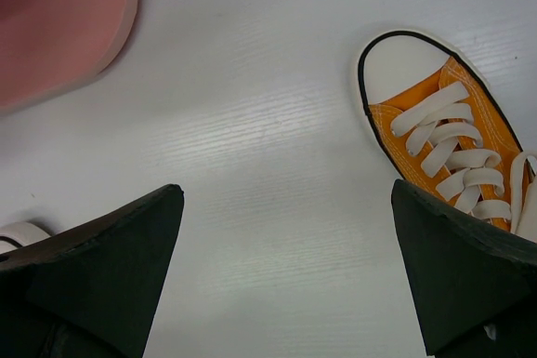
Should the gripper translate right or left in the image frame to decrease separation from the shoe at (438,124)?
Right
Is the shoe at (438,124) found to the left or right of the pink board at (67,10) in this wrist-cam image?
Right
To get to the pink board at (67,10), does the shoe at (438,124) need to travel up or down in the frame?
Up
